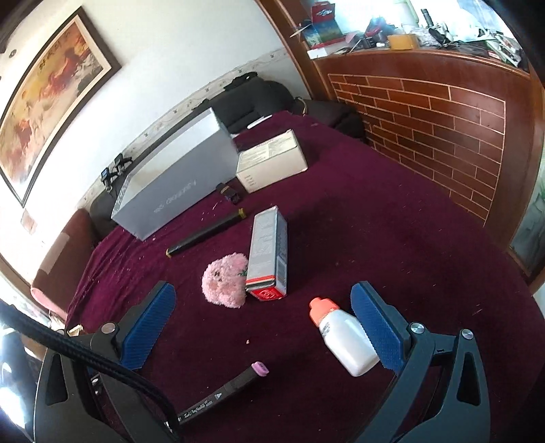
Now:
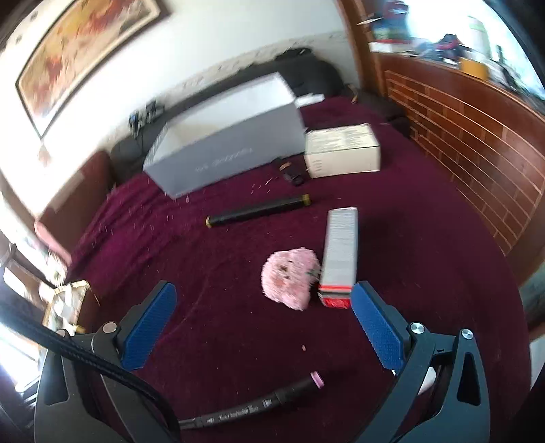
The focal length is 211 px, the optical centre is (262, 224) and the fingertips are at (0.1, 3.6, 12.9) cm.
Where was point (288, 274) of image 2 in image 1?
[220, 277]
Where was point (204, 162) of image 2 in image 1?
[159, 201]
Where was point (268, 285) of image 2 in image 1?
[206, 290]
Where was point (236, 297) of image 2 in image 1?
[192, 308]
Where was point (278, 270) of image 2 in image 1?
[212, 276]
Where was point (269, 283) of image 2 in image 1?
[206, 289]
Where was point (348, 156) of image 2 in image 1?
[274, 164]
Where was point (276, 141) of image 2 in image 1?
[214, 168]
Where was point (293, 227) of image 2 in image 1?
[234, 240]
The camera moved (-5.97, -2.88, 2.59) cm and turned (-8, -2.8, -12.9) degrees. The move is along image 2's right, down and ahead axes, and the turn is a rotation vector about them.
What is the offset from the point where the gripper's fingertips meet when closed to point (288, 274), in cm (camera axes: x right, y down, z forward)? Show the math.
Match in image 1: (220, 277)
Lens distortion: small
Corrected for the turn = (220, 277) rotated by (8, 2.8, 12.9) degrees = (224, 237)
Disparity in x = 224 − 288 = -64 px
Pixels from centre = 224 − 262 = -38 px
Depth = (focal length × move right − pixels from centre × move ahead) / disparity = (211 × (-5.97) − (-38) × 2.59) / (-64) = (-1259.67 − (-98.42)) / (-64) = -1161.25 / (-64) = 18.1 cm
Right of the camera = (x − centre x) × depth / focal length = (288 − 262) × 18.1 / 211 = 2.2 cm
Down from the camera = (y − centre y) × depth / focal length = (274 − 224) × 18.1 / 211 = 4.3 cm
From the fingertips = (right, down, depth) − fingertips = (2.2, 4.3, 18.1) − (0.1, 3.6, 12.9) = (2.1, 0.7, 5.2) cm
Between the fingers? no
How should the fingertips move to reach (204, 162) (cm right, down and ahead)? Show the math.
Match in image 1: (159, 201)
Lens distortion: too large to triangulate
Depth ≈ 33.4 cm
Right of the camera ≈ -9.7 cm
Down from the camera ≈ -10.5 cm
From the fingertips = (right, down, depth) − fingertips = (-9.7, -10.5, 33.4) − (0.1, 3.6, 12.9) = (-9.8, -14.1, 20.5) cm
Between the fingers? no
